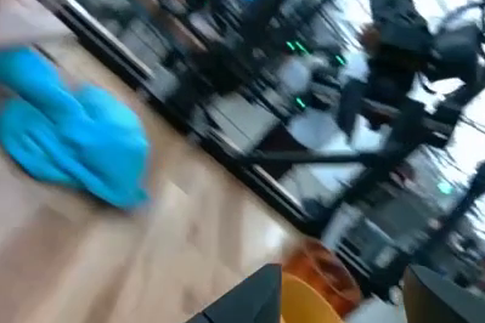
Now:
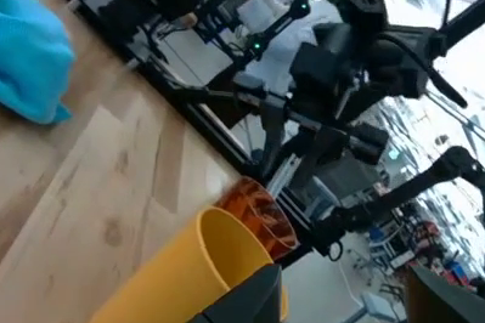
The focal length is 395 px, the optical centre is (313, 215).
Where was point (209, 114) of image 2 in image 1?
[264, 175]
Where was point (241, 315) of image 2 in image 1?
on the gripper
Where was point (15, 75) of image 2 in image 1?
[104, 170]
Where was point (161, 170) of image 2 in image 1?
[225, 235]
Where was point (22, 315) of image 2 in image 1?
out of view
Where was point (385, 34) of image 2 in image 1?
moved
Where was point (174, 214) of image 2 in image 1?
[237, 273]
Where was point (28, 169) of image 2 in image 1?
[116, 250]
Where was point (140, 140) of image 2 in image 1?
[205, 209]
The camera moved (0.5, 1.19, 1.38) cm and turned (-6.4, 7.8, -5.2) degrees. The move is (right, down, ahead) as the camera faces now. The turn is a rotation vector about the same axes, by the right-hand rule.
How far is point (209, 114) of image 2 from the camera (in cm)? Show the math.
Match in image 1: (264, 175)
Lens distortion: small
Corrected for the turn = (264, 175) rotated by (6.4, -7.8, 5.2) degrees = (213, 121)
Shift in y = 121 - 114 = 7 px, too small to triangulate
Estimated depth ≈ 77.4 cm
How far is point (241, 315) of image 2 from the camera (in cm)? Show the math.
Match in image 1: it moves with the camera, so can't triangulate
Estimated depth ≈ 7.5 cm
